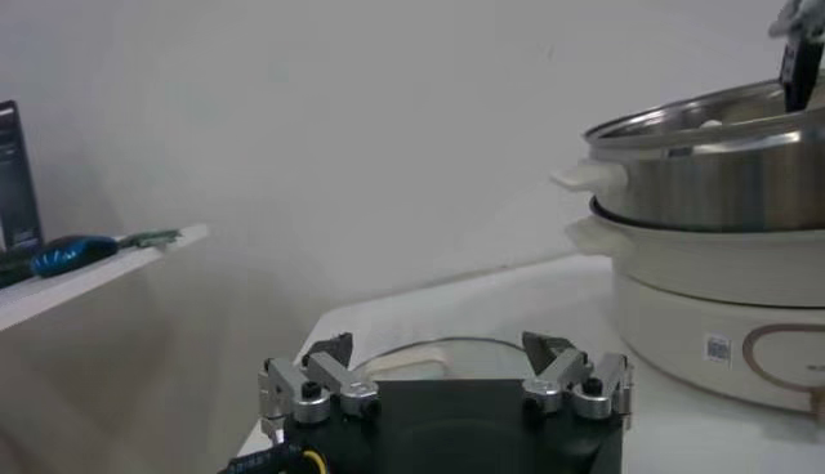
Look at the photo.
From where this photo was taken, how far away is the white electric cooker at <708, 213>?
around 0.290 meters

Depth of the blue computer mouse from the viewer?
around 0.497 meters

